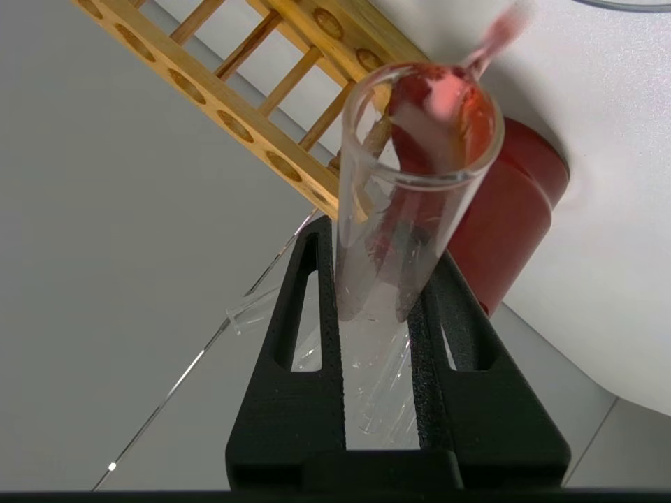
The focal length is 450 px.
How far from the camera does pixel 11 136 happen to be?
0.376 metres

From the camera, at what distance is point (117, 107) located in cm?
39.3

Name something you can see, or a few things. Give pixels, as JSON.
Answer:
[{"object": "tube", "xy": [404, 210]}]

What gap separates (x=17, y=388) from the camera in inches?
15.16

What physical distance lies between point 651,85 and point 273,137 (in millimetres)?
149

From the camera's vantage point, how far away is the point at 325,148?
0.431 m

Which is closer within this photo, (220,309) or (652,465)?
(220,309)

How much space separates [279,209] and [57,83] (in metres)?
0.220

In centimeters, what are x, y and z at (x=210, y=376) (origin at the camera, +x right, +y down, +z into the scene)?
(-11.6, 11.6, 41.7)

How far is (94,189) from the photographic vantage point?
39.1 cm

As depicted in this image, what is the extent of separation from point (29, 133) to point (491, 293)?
0.392m

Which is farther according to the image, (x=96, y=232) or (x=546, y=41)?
(x=96, y=232)

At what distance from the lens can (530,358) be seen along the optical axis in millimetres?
498

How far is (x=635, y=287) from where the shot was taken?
0.940 feet

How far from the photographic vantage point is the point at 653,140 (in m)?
0.183

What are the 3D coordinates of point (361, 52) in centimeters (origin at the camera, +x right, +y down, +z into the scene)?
(1.3, -10.3, 23.4)

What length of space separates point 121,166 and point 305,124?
168 mm

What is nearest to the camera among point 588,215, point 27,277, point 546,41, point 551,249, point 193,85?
point 546,41
